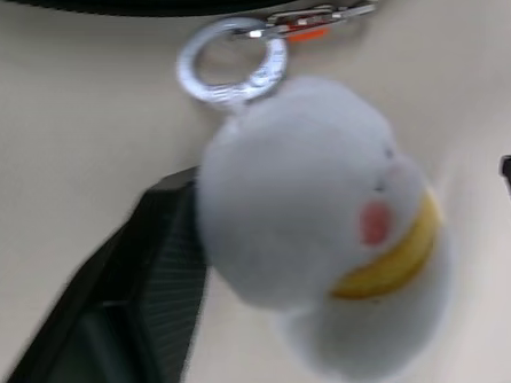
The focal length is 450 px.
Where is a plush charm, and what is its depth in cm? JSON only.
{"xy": [323, 217], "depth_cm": 8.0}
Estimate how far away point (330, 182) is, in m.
0.080
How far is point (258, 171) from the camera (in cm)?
8.0
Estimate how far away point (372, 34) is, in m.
0.120
